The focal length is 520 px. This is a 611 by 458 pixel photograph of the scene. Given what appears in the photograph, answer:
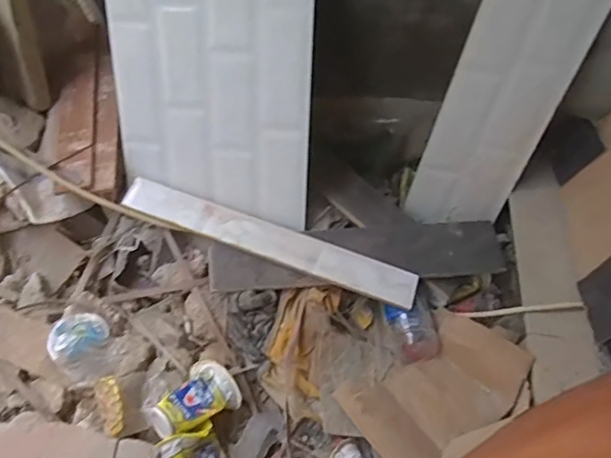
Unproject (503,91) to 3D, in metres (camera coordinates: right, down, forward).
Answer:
(0.250, -0.175, 0.667)

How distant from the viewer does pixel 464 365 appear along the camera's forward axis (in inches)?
25.84

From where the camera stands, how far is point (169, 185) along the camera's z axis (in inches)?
27.25

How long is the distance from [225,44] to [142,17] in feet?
0.341

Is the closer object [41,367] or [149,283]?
[41,367]

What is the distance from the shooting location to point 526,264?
2.362 ft

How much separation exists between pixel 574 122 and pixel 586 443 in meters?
0.599

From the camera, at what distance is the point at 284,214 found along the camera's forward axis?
2.276 ft

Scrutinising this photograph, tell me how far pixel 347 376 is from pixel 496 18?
461mm

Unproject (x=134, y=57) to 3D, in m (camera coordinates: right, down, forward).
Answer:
(-0.210, -0.211, 0.625)

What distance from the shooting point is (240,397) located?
2.058 feet

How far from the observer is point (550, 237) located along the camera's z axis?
28.36 inches

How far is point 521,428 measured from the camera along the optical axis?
272mm

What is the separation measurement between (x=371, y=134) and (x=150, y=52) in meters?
0.346

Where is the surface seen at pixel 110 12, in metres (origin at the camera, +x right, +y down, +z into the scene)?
(-0.233, -0.260, 0.604)

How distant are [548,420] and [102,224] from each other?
0.618m

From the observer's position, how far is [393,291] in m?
0.674

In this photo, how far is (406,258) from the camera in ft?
2.311

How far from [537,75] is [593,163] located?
0.491 feet

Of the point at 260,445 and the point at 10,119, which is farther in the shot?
the point at 10,119
